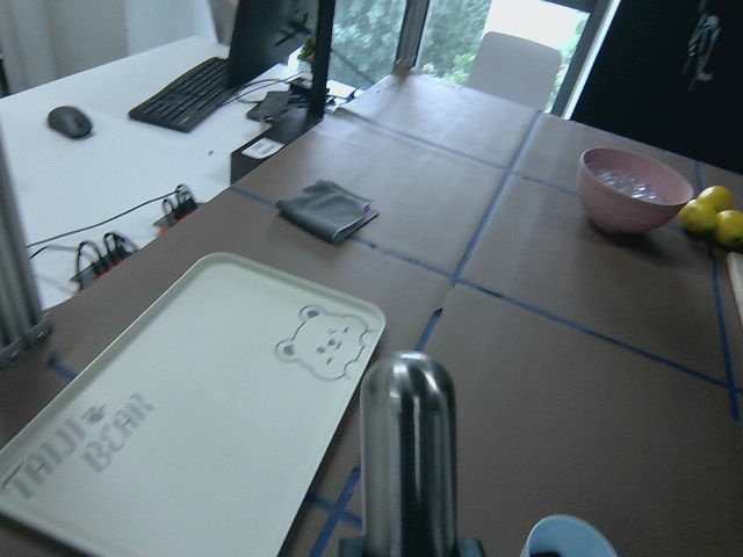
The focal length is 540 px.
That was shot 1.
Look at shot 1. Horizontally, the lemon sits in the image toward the right.
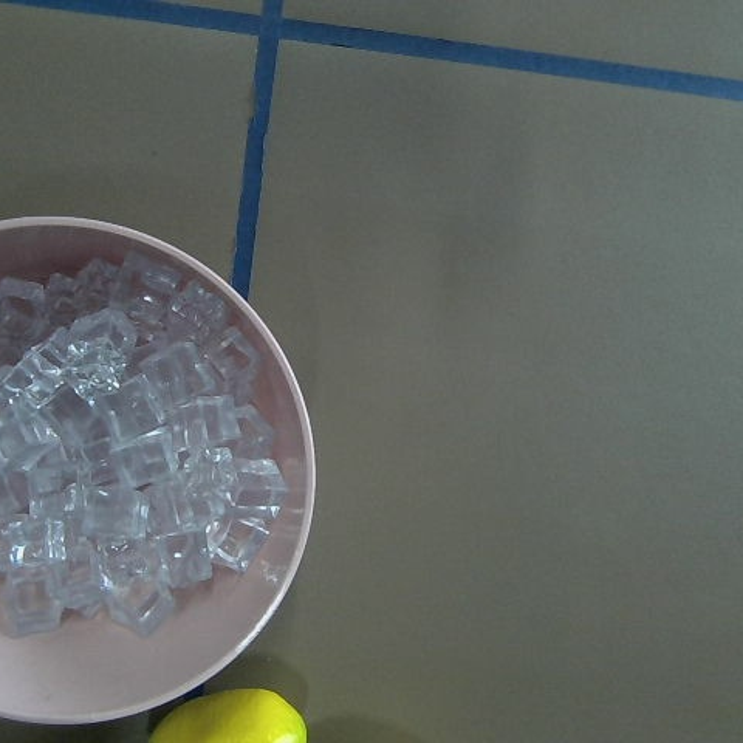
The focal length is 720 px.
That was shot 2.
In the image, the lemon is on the left.
